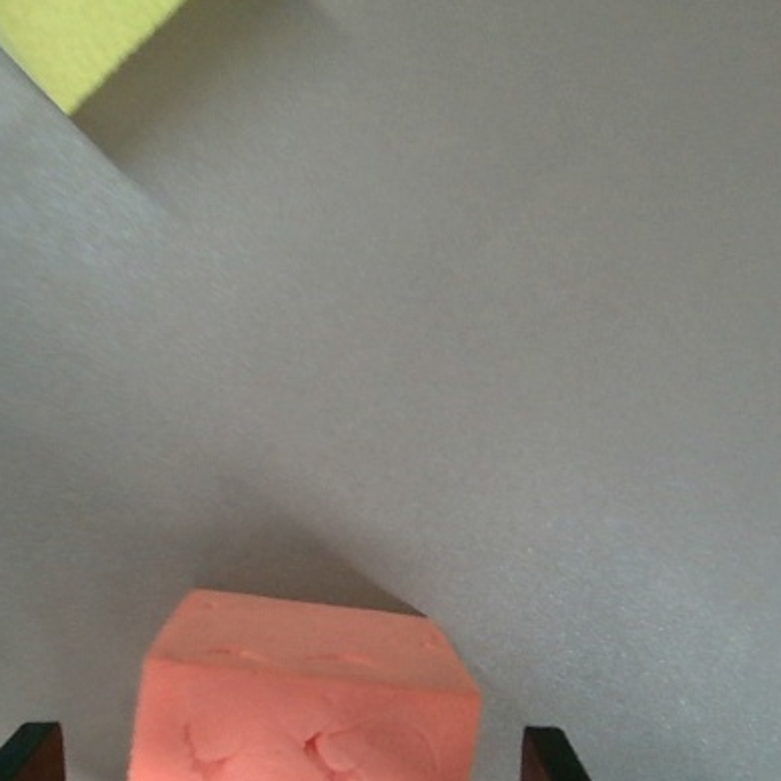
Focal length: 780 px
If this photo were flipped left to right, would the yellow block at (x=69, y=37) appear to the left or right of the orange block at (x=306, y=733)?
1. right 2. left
1

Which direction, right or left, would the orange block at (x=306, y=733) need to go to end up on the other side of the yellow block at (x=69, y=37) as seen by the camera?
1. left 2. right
1

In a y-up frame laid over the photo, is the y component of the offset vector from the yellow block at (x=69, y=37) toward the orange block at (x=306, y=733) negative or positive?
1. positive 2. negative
2

